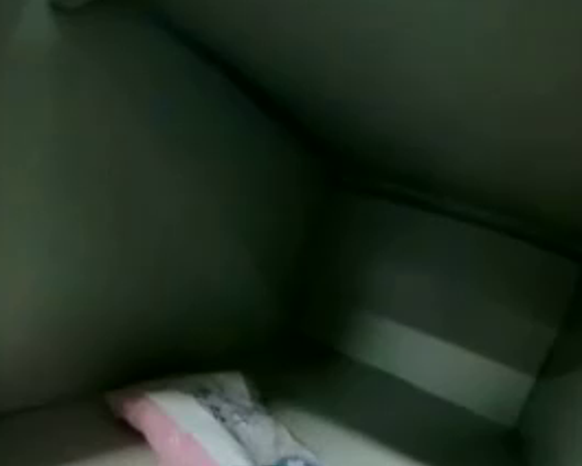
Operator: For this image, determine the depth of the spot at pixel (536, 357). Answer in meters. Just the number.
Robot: 0.297
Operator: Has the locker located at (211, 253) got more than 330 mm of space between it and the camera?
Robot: No.
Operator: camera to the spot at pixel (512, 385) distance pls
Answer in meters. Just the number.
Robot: 0.302
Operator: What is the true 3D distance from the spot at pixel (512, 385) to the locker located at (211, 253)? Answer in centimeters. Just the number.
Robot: 33.9
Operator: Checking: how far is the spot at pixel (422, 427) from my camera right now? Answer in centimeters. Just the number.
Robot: 25.1
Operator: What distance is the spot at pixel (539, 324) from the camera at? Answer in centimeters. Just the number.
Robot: 30.2
